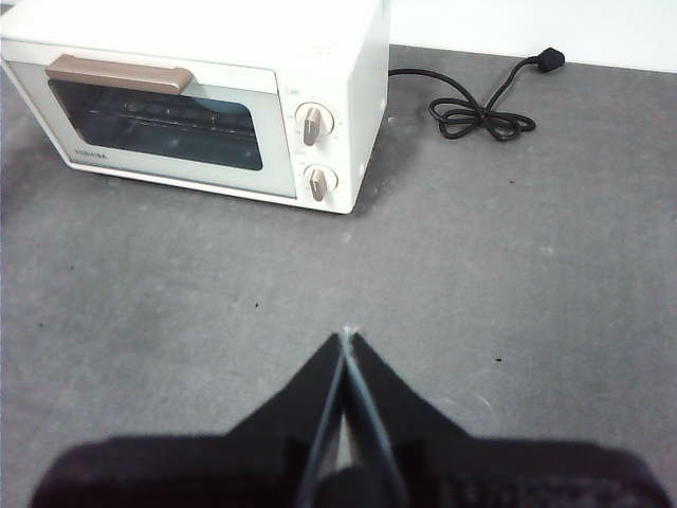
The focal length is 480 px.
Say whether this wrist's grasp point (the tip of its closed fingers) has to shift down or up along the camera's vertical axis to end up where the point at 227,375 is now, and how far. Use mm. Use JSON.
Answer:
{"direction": "down", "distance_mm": 91}

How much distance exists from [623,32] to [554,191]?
304 mm

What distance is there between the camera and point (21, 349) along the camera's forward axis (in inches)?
18.53

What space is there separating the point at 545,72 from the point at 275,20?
474mm

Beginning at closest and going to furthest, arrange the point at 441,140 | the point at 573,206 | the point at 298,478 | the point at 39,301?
the point at 298,478, the point at 39,301, the point at 573,206, the point at 441,140

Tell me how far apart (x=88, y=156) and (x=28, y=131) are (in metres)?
0.183

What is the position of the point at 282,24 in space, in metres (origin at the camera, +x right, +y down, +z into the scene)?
(-0.059, -0.208, 0.437)

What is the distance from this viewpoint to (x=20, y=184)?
60.7cm

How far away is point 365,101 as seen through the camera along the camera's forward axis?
484mm

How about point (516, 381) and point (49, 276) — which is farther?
point (49, 276)

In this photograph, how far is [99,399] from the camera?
1.445ft

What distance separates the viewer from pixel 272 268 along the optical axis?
1.722 ft

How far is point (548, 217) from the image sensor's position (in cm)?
56.1

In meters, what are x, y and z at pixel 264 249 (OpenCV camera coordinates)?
(-0.094, -0.003, 0.541)

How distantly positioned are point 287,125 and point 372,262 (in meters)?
0.175

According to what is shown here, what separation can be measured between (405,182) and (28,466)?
481 millimetres

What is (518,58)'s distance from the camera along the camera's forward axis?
759 mm

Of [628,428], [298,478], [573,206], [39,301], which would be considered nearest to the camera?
[298,478]

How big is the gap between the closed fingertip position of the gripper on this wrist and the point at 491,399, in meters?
0.346

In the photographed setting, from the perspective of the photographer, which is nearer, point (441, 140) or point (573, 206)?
point (573, 206)

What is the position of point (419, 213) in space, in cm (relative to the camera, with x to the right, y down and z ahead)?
(8.6, -4.7, 57.0)

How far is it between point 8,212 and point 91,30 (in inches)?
10.69

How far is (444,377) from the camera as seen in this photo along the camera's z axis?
448 millimetres

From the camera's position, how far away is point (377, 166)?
619 millimetres

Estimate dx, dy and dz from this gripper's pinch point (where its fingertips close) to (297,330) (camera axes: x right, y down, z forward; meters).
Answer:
(-0.050, 0.053, 0.346)

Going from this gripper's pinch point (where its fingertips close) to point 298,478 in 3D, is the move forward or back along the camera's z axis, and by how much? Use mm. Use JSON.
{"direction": "back", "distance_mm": 67}

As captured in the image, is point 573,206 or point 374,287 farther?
point 573,206
